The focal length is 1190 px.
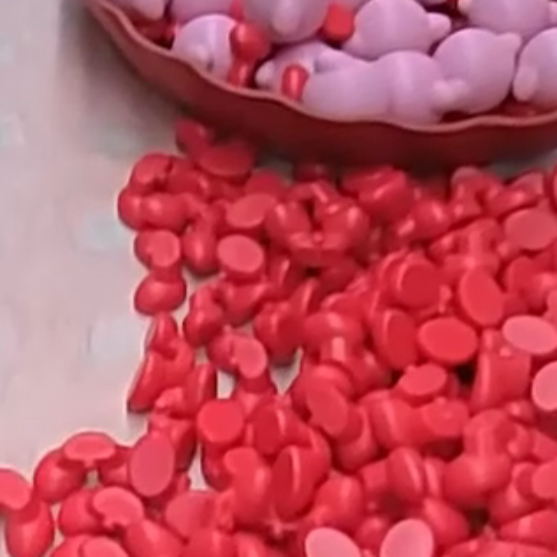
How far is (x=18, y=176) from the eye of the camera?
394 millimetres

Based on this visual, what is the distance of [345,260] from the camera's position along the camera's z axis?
0.367 m

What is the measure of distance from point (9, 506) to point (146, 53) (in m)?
0.146

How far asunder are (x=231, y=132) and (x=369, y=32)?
0.209ft

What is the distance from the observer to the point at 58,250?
1.245 ft

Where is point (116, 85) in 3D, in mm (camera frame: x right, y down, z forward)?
(-58, -70, 428)

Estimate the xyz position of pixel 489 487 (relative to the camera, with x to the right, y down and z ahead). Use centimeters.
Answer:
(5.2, 5.2, 30.0)

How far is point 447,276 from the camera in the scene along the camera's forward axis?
0.349 metres

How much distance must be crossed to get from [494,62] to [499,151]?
0.047 m

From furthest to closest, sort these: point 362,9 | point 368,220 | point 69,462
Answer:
point 362,9, point 368,220, point 69,462

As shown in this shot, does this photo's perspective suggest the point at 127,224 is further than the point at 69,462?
Yes

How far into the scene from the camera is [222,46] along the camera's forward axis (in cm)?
40.1

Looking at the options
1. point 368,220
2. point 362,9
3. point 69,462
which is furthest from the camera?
point 362,9

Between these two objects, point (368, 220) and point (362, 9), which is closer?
point (368, 220)

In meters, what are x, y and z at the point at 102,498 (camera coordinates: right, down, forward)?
(-0.047, 0.058, 0.314)

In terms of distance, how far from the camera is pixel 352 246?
0.367 metres

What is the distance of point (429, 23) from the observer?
42.5 cm

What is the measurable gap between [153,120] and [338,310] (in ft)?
0.378

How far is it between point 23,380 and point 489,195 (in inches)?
5.99

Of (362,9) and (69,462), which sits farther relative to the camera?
(362,9)

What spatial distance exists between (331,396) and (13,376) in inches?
3.85

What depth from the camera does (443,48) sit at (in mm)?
418

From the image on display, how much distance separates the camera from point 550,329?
340mm
